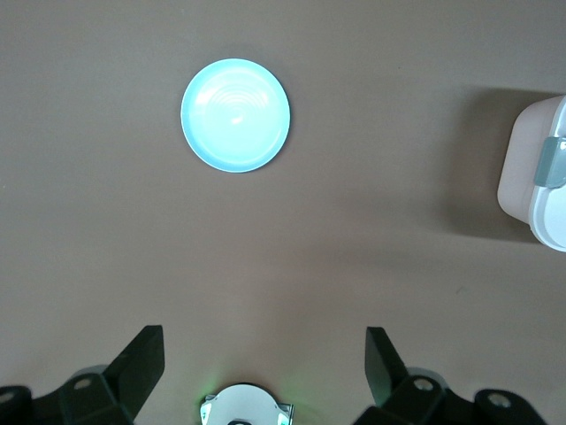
I'm curious how wide the blue plate at 234,105 is. I need it in millimetres.

184 mm

